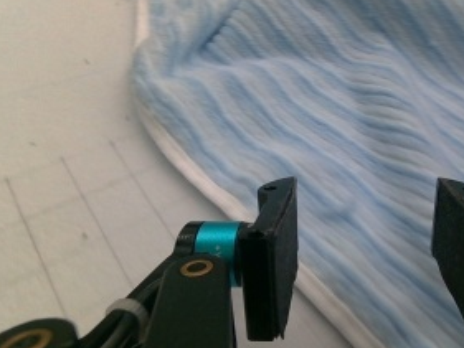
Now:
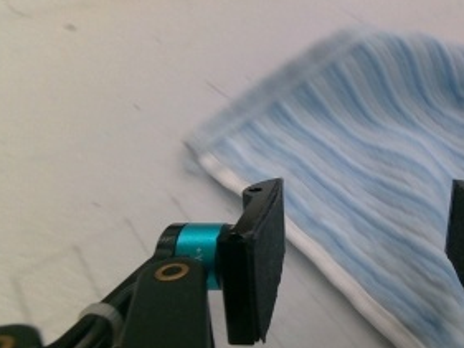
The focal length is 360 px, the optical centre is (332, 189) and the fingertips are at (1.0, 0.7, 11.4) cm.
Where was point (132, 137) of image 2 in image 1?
[77, 88]
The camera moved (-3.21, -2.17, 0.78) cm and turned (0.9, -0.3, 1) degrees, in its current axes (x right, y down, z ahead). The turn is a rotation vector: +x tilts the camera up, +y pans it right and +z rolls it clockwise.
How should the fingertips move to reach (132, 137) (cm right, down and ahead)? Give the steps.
In image 1: (77, 88)
Lens distortion: small
Without the rotation = (77, 88) rotated by (-0.9, 0.3, -1) degrees = (79, 99)
Shift in x = 79 - 132 = -53 px
Pixels from centre = 79 - 332 = -253 px
Depth = (focal length * move right - pixels from centre * move ahead) / shift = (360 * (-3.21) - (-253) * 0.78) / (-53) = (-1155.6 - (-197.34)) / (-53) = -958.26 / (-53) = 18.1 cm
Right of the camera = (x - centre x) * depth / focal length = (132 - 332) * 18.1 / 360 = -10.1 cm
Down from the camera = (y - centre y) * depth / focal length = (137 - 189) * 18.1 / 360 = -2.6 cm
Offset = (right, down, depth) - fingertips = (-10.1, -2.6, 18.1) - (1.0, 0.7, 11.4) = (-11.1, -3.3, 6.7) cm
Is that point where the fingertips would close? no
